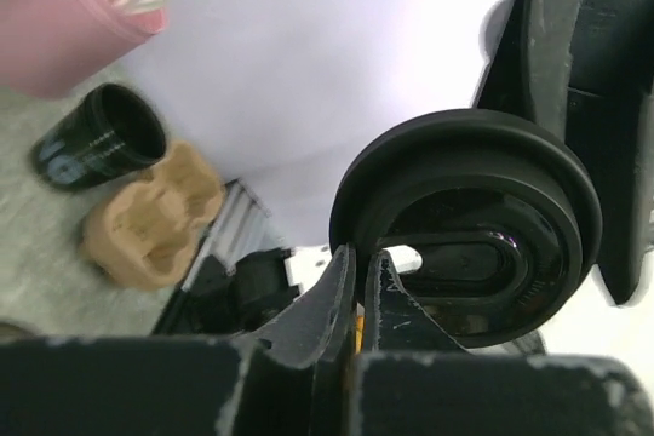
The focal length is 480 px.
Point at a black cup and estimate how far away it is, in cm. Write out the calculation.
Position in the image: (112, 137)
Edges: (58, 188), (146, 105)
Apparent span = √((146 − 58)² + (188 − 105)²) = 121 px
Physical span ≈ 12.1 cm
Distance = focal length × physical span ÷ apparent span = 480 × 12.1 ÷ 121 = 48.0 cm
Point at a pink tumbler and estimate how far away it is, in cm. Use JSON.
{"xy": [63, 32], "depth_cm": 46.3}
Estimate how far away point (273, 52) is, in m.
0.71
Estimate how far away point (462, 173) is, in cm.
13.0
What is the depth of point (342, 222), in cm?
14.9
